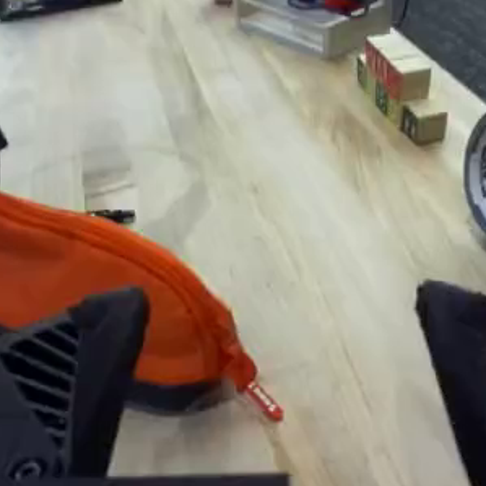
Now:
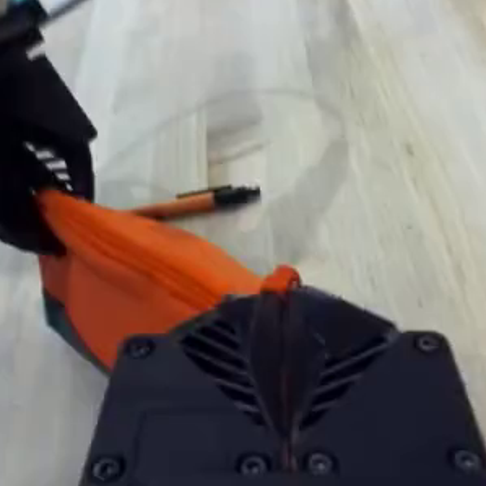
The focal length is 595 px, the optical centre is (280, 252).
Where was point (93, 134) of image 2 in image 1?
[4, 144]
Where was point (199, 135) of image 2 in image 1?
[75, 176]
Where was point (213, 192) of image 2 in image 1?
[94, 213]
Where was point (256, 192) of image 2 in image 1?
[131, 215]
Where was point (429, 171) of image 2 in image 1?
[270, 203]
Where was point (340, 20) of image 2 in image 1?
[195, 104]
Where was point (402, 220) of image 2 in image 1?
[251, 233]
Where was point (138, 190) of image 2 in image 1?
hidden
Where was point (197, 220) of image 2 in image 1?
hidden
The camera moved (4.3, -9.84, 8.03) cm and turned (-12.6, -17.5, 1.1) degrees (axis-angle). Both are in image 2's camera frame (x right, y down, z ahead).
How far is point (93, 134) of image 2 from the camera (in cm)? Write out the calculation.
Match in image 1: (4, 144)
Lens distortion: small
With the camera's turn undone = (4, 144) rotated by (12.6, 17.5, -1.1) degrees = (190, 20)
Parallax in y = 20 - 134 = -114 px
Pixels from centre = 20 - 252 = -232 px
Depth = (focal length × move down - pixels from centre × move ahead) / parallax = (595 × (-9.84) - (-232) × 8.03) / (-114) = (-5854.8 - (-1862.96)) / (-114) = -3991.84 / (-114) = 35.0 cm
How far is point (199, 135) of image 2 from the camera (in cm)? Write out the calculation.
Match in image 1: (75, 176)
Lens distortion: small
With the camera's turn undone = (75, 176) rotated by (12.6, 17.5, -1.1) degrees = (257, 47)
Parallax in y = 47 - 135 = -88 px
Pixels from centre = 47 - 252 = -205 px
Depth = (focal length × move down - pixels from centre × move ahead) / parallax = (595 × (-9.84) - (-205) × 8.03) / (-88) = (-5854.8 - (-1646.15)) / (-88) = -4208.65 / (-88) = 47.8 cm
